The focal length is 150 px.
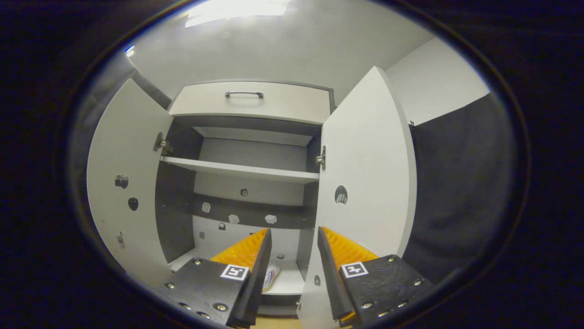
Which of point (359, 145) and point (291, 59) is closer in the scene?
point (359, 145)

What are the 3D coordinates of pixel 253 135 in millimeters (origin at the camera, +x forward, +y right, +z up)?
(531, -153, 141)

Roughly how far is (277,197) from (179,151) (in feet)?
1.48

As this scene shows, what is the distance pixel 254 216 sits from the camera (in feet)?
1.90

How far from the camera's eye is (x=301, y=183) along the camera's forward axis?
0.63 meters

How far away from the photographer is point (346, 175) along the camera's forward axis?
0.737 feet

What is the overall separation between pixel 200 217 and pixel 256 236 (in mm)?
600

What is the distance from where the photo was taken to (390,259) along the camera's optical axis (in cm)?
6.1

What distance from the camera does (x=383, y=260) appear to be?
0.204ft

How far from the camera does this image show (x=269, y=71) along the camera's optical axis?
1342 millimetres

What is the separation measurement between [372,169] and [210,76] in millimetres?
1982

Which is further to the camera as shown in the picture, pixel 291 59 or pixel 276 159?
pixel 291 59

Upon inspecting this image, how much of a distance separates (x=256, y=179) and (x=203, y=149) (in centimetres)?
30.7

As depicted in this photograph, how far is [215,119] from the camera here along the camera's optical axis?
0.37 meters

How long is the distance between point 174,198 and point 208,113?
1.221 feet

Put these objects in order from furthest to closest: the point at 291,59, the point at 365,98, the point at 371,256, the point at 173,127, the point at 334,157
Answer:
the point at 291,59 → the point at 173,127 → the point at 334,157 → the point at 365,98 → the point at 371,256

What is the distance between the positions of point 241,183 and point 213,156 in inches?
7.71

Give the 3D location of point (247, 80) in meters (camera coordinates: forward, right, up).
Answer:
(0.371, -0.148, 0.318)

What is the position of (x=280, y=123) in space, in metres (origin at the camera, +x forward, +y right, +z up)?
(0.382, -0.034, 0.140)

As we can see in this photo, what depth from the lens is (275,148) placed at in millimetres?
635

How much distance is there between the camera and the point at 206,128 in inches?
18.44

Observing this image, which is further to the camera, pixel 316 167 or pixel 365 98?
pixel 316 167

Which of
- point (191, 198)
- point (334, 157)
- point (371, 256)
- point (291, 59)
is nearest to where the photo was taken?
point (371, 256)
